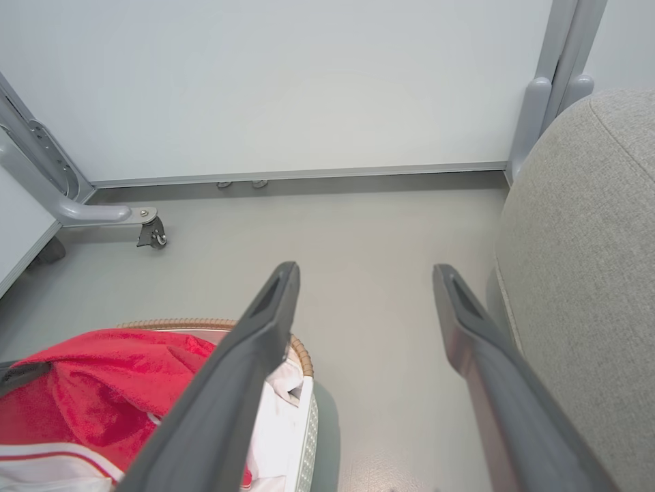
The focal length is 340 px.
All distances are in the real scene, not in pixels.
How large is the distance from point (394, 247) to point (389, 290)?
98 mm

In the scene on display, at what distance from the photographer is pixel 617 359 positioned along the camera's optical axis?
0.639 ft

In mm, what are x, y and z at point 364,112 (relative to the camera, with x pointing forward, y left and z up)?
(603, -67, 242)

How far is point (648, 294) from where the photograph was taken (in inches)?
7.24

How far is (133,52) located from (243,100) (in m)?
0.19

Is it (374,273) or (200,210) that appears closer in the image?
(374,273)

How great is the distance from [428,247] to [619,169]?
392mm

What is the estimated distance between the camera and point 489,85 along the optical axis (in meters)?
0.54

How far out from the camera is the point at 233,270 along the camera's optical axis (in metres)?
0.66

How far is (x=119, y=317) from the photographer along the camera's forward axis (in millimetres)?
629

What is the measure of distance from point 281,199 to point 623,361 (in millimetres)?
686

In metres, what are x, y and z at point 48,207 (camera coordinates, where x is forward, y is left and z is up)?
(0.691, 0.552, 0.077)

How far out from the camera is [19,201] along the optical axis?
647mm

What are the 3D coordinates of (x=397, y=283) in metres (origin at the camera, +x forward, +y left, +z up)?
(0.575, -0.122, -0.066)

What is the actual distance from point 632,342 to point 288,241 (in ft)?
1.87

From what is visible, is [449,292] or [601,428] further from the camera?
[601,428]

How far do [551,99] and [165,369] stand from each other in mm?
675

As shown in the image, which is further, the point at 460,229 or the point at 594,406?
the point at 460,229

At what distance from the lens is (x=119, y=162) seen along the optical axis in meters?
0.76

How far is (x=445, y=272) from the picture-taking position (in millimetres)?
98

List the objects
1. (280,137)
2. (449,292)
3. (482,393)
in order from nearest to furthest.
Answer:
(482,393)
(449,292)
(280,137)

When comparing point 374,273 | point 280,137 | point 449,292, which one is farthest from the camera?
point 280,137

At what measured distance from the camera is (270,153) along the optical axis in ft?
2.27
